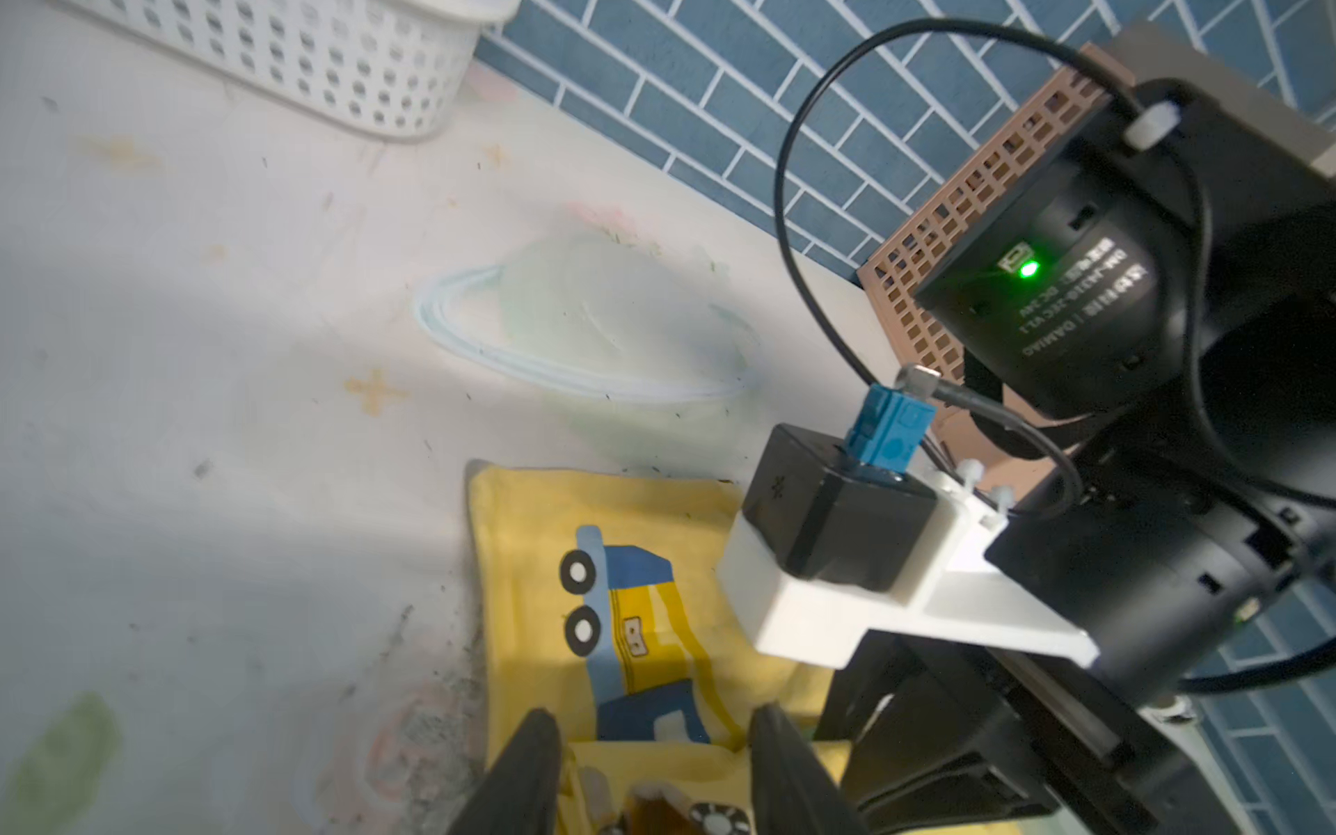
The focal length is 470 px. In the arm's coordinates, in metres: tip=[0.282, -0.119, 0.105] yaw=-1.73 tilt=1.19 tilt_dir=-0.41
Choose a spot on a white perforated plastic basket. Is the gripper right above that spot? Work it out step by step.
White perforated plastic basket: pixel (369, 62)
Going straight down, the gripper lands at: (506, 753)
Gap right in the image ≈ -0.136 m
Gap up in the image ≈ 0.268 m
Image right, in the arm's axes = (cos(yaw), sin(yaw)) = (cos(-1.73), sin(-1.73)) = (-0.159, -0.987)
Image up, in the arm's axes = (-sin(yaw), cos(yaw)) = (0.987, -0.159)
Move = gap right × image right + gap up × image up = -0.136 × (-0.159, -0.987) + 0.268 × (0.987, -0.159) = (0.286, 0.092) m
Target = tip + move = (0.282, -0.119) + (0.286, 0.092) = (0.568, -0.027) m
Length of the move = √(0.286² + 0.092²) = 0.300 m
Lined up (within 0.02 m)? 0.300 ≥ 0.02, so no
